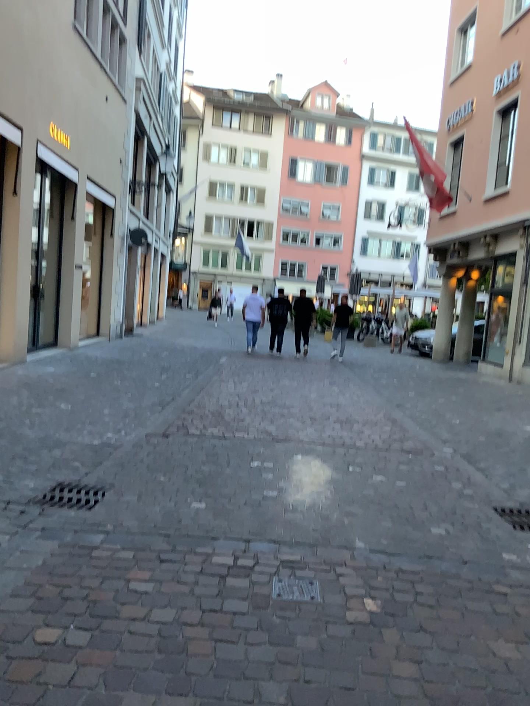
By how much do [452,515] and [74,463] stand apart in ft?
9.06

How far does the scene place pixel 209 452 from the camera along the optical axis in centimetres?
486

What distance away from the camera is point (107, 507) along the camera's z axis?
361 centimetres

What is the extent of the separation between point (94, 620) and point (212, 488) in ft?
5.84

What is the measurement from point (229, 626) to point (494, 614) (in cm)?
117

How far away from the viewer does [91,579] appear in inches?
104

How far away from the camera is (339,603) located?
2.54 metres

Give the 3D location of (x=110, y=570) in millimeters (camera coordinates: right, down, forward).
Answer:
(-716, 1053, 2729)

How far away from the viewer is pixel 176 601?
247cm

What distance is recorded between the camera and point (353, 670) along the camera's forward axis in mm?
2047

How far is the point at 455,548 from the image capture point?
130 inches

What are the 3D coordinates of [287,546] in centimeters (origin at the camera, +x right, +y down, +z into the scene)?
(12, 107, 313)

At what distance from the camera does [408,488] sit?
433cm

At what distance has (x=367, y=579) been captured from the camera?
281cm

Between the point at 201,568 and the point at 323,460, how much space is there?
84.7 inches

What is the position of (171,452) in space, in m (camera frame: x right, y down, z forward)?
(-0.77, 0.88, 4.83)
